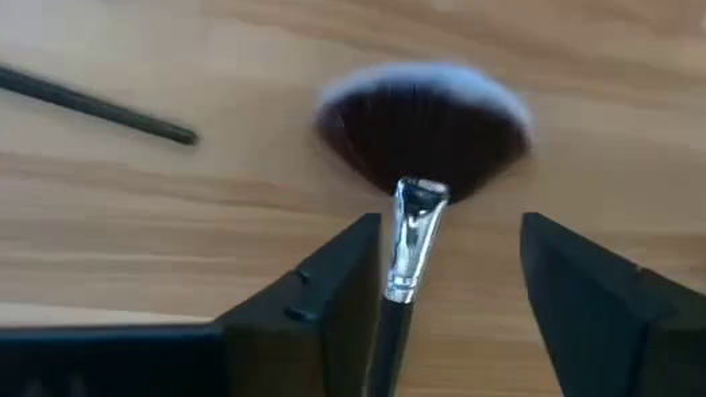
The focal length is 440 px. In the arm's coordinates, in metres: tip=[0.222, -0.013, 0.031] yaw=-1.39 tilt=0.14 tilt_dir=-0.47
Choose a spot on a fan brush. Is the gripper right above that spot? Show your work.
Fan brush: at (420, 147)
Spot straight below the gripper: (440, 184)
Gap right in the image ≈ -0.007 m
Gap up in the image ≈ 0.012 m
Image right, in the arm's axes = (cos(yaw), sin(yaw)) = (cos(-1.39), sin(-1.39)) = (0.180, -0.984)
Image up, in the arm's axes = (-sin(yaw), cos(yaw)) = (0.984, 0.180)
Move = gap right * image right + gap up * image up = -0.007 * (0.180, -0.984) + 0.012 * (0.984, 0.180) = (0.011, 0.009) m
Target = tip + move = (0.222, -0.013) + (0.011, 0.009) = (0.233, -0.004) m
Distance to move = sqrt(0.011^2 + 0.009^2) = 0.014 m
Lined up (within 0.02 m)? 0.014 < 0.02, so yes
